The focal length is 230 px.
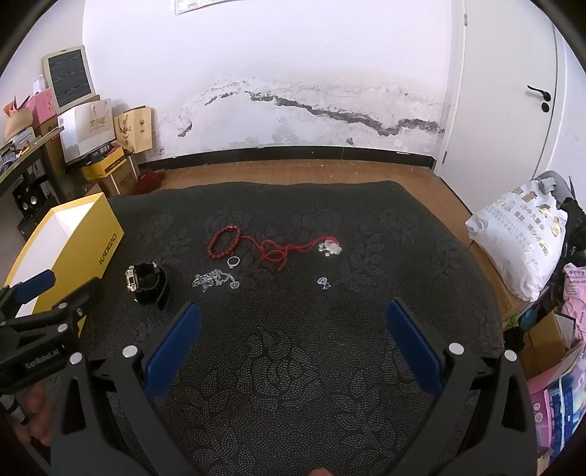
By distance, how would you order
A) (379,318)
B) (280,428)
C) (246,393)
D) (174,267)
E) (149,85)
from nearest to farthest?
(280,428) < (246,393) < (379,318) < (174,267) < (149,85)

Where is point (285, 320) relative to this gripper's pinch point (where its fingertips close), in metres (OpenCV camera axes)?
(-0.012, 0.064, 0.141)

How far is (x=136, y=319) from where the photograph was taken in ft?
0.837

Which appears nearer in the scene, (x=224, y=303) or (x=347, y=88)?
(x=224, y=303)

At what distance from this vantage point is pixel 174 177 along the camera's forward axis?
151.1 cm

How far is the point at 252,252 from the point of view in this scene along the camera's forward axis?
1.155 ft

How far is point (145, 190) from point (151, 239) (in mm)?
1322

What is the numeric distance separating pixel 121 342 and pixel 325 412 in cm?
28.4

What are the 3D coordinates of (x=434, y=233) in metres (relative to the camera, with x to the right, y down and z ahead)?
(0.278, -0.014, 0.383)

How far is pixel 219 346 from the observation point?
0.241 meters

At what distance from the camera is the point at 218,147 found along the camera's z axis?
153.9 centimetres

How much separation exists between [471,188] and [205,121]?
1.937 metres

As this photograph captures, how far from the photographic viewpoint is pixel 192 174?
1.519m

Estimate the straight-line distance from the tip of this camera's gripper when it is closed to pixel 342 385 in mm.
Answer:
156

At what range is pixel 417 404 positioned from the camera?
0.176 meters

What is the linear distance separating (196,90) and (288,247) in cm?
151.0

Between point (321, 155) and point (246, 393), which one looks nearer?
point (246, 393)

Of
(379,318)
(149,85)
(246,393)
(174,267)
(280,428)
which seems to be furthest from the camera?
(149,85)

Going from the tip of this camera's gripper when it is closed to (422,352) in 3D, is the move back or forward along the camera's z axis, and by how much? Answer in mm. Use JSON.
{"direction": "back", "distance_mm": 58}

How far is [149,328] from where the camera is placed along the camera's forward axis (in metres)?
0.248

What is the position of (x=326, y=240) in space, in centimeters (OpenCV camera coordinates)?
(5.3, 0.0, 36.2)

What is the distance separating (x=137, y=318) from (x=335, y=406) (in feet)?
0.952

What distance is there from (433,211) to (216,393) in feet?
4.663

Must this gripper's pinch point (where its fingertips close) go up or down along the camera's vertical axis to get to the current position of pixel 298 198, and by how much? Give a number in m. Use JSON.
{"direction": "up", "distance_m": 0.123}

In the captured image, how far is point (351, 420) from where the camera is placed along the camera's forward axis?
17.5 centimetres

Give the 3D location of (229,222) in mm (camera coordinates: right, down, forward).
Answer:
(-120, -33, 405)

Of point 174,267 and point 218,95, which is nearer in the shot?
point 174,267
